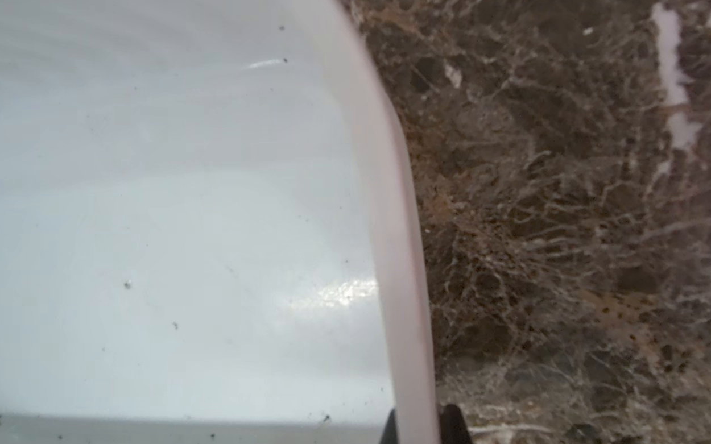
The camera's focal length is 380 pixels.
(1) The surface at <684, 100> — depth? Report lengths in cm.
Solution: 9.5 cm
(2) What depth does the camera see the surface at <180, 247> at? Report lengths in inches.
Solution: 5.8 in
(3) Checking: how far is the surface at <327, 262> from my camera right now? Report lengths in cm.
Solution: 13.4 cm
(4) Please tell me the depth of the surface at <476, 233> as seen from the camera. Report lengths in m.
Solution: 0.120 m
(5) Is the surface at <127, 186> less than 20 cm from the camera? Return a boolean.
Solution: True
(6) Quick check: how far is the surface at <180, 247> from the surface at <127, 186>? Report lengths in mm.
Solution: 26 mm
